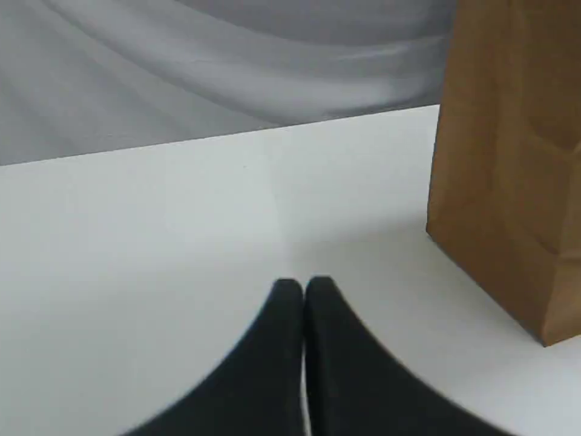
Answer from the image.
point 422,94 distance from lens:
132.0 cm
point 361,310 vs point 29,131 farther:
point 29,131
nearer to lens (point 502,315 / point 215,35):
point 502,315
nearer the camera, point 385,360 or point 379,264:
point 385,360
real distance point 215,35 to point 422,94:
52.2 cm
